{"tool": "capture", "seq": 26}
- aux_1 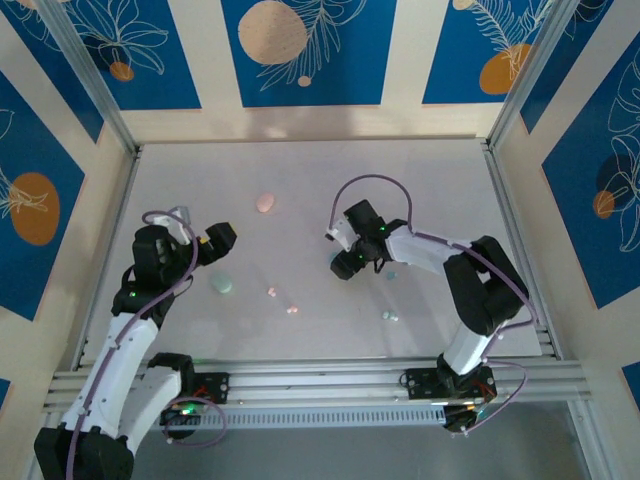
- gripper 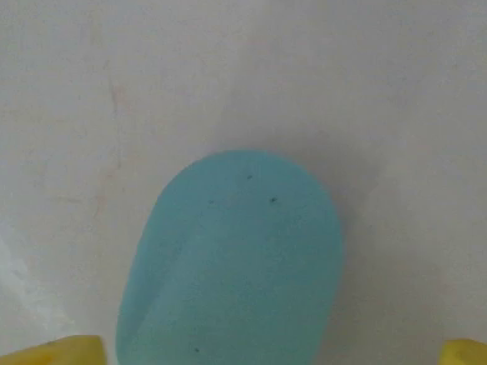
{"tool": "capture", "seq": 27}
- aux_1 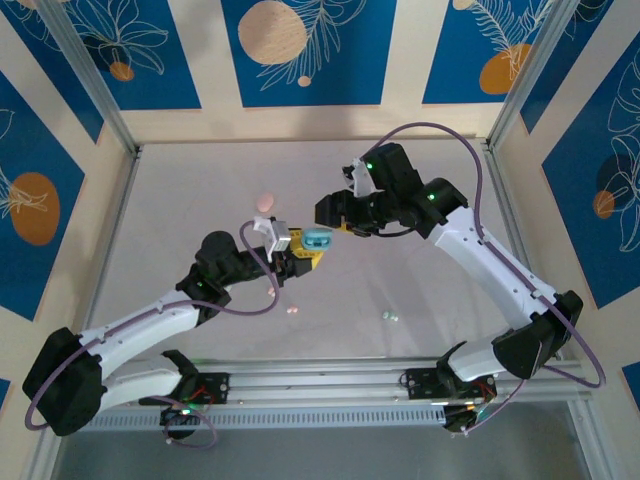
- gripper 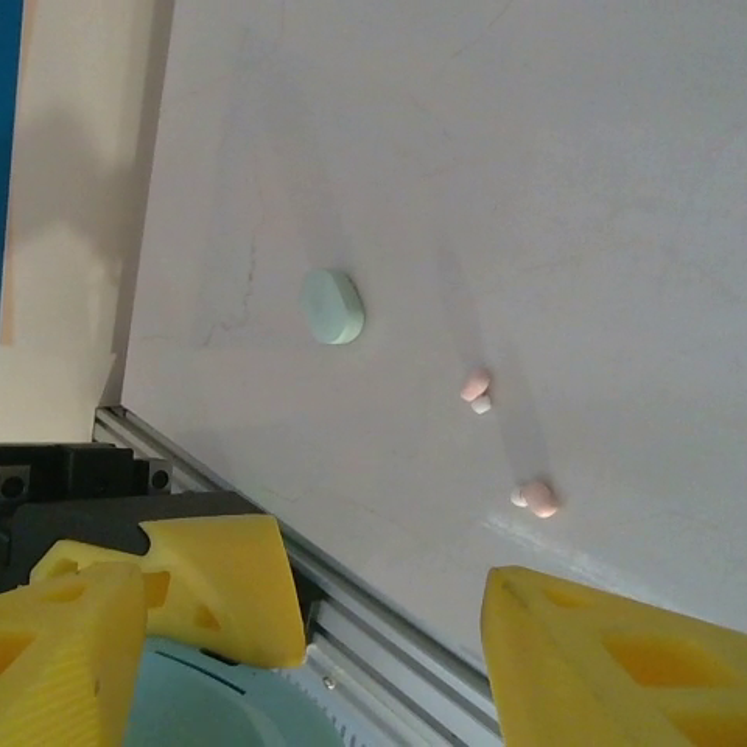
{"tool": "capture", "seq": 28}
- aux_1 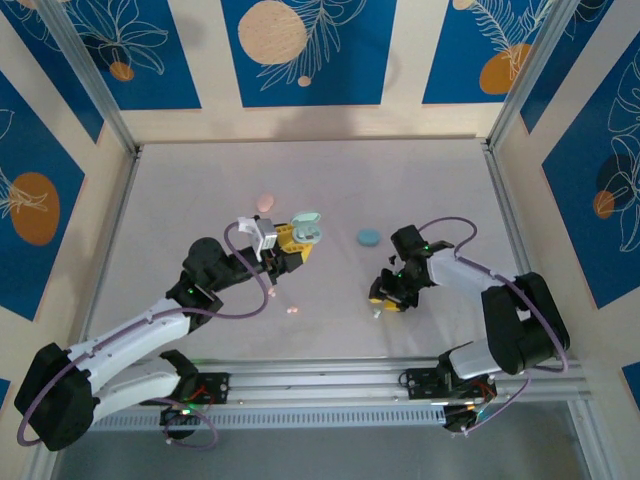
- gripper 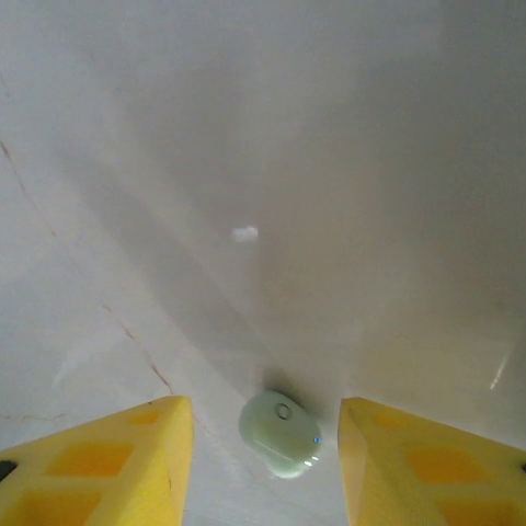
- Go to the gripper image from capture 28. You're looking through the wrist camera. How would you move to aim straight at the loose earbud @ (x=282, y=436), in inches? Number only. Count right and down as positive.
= (0.2, 0.3)
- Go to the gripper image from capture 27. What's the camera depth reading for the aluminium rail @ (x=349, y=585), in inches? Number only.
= 18.7
